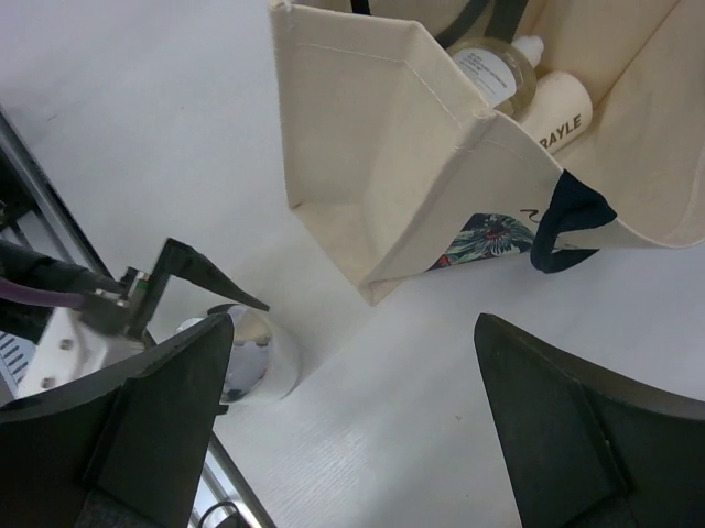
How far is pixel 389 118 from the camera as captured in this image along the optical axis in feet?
0.907

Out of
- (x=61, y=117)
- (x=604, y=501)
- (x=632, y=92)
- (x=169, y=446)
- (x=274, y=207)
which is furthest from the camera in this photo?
(x=61, y=117)

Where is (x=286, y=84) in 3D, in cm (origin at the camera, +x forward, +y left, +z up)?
(26.7, 4.4, 11.5)

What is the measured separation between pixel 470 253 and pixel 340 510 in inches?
10.00

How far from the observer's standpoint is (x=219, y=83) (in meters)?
0.529

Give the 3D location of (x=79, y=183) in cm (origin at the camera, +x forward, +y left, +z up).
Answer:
(50.4, 32.7, 10.1)

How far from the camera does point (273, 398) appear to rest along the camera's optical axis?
391 millimetres

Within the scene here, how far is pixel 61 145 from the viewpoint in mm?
522

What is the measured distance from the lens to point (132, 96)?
53.5cm

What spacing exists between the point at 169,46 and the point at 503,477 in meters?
0.627

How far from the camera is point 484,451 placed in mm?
384

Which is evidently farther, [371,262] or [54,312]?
[371,262]

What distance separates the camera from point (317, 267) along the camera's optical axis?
1.471 ft

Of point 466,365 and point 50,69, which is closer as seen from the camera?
point 466,365

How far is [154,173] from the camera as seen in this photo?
1.637 feet

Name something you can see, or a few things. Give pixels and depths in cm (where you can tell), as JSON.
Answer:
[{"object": "amber bottle", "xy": [492, 68], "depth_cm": 37.1}, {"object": "clear silver-capped bottle", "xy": [259, 358]}, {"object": "cream lettered bottle", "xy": [556, 119], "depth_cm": 41.0}]

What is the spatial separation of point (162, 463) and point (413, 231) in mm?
245
